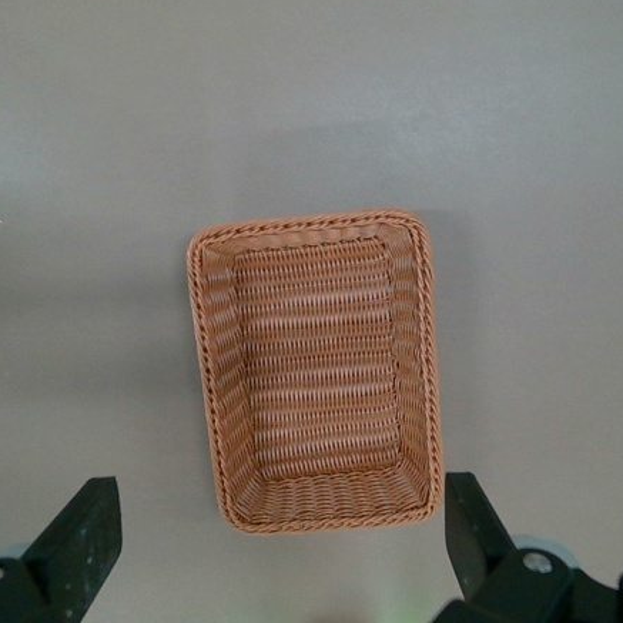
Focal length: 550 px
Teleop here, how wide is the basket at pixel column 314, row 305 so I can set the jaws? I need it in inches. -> 9 inches.
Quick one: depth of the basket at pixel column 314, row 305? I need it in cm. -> 62 centimetres.
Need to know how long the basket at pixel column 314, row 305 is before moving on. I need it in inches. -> 13 inches.
